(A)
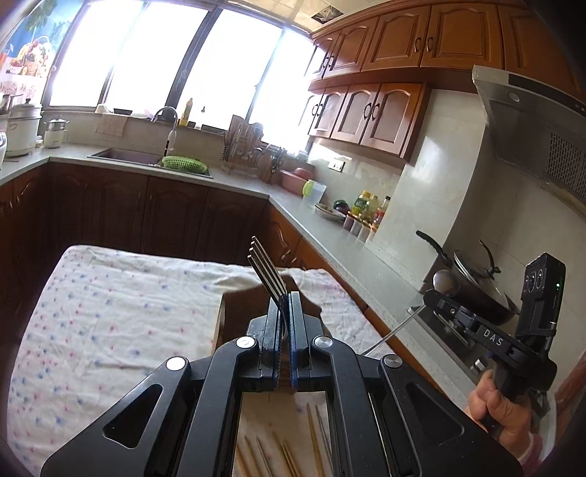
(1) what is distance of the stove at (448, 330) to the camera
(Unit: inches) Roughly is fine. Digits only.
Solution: 20
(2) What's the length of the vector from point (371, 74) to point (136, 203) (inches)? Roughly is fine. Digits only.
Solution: 57
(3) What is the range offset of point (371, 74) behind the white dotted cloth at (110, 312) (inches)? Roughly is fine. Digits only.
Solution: 24
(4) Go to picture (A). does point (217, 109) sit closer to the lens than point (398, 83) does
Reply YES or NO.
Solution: NO
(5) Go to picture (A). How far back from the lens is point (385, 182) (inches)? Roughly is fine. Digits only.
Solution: 49
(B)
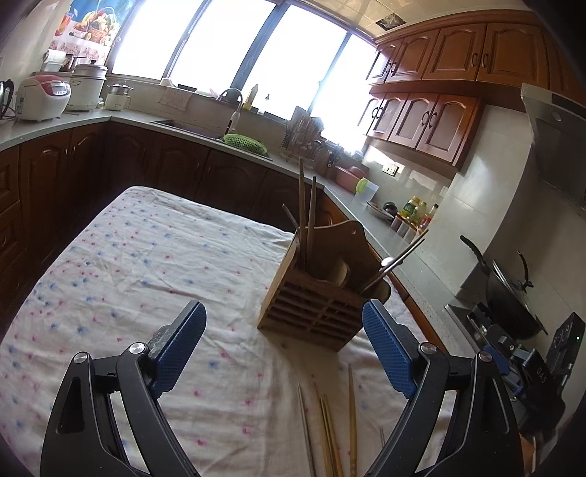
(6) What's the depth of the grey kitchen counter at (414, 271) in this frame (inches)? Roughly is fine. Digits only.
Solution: 27
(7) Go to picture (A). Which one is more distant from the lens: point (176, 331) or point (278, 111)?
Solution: point (278, 111)
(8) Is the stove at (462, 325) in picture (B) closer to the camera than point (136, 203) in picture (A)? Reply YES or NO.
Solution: YES
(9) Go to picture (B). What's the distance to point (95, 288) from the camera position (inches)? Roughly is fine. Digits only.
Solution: 9
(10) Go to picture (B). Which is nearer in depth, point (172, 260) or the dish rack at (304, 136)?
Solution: point (172, 260)
